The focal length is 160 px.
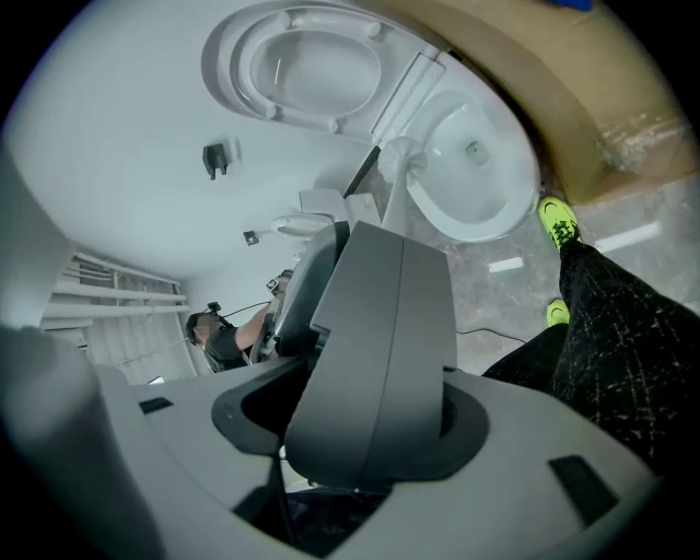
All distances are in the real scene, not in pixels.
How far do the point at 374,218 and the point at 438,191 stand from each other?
928 mm

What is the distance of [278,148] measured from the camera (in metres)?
0.784

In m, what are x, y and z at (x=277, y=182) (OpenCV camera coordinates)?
(-0.554, -0.746, 1.090)

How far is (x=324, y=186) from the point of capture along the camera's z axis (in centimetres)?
133.8

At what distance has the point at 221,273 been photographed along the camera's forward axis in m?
2.552

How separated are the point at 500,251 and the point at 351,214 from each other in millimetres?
1035

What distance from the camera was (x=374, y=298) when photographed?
88mm

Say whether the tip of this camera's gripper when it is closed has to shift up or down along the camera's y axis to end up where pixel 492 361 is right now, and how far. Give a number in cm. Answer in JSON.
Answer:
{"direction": "down", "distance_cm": 42.7}

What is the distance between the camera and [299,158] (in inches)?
36.33

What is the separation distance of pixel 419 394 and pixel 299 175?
55.00 inches

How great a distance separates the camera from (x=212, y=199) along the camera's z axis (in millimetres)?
976

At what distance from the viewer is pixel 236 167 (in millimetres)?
805

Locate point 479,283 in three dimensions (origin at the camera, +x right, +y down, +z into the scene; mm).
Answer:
(684, 23, 736)

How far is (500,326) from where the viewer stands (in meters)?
0.666

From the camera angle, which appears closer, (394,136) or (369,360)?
(369,360)

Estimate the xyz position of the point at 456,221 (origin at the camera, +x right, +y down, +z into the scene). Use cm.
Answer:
(28.1, -15.3, 37.5)

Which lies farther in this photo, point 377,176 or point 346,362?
point 377,176

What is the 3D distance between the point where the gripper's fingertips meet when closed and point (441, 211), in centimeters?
46.8

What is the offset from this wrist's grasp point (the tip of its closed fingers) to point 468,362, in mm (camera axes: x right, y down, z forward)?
(779, 487, 759)

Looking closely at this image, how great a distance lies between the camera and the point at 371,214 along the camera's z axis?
134.0 centimetres

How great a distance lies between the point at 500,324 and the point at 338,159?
4.810 feet

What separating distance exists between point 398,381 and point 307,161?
4.257ft

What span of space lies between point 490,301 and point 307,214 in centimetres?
125.1

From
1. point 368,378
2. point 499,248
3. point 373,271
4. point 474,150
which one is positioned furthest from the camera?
point 499,248

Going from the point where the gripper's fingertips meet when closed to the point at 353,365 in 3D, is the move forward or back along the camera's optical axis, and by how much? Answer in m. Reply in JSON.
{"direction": "back", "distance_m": 0.040}

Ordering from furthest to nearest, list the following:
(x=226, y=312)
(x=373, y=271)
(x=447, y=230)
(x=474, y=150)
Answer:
1. (x=226, y=312)
2. (x=474, y=150)
3. (x=447, y=230)
4. (x=373, y=271)

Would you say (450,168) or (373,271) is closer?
(373,271)
